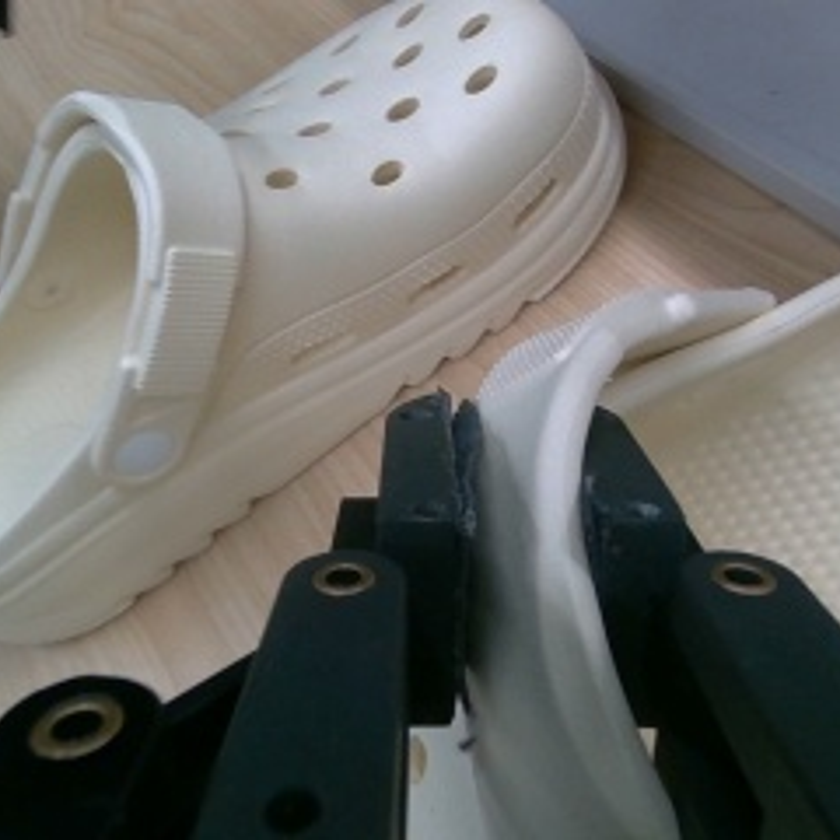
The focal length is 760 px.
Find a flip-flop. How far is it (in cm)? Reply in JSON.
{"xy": [260, 253], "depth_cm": 17.9}
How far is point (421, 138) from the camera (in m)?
0.195
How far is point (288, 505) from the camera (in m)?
0.237
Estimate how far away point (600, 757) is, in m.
0.077
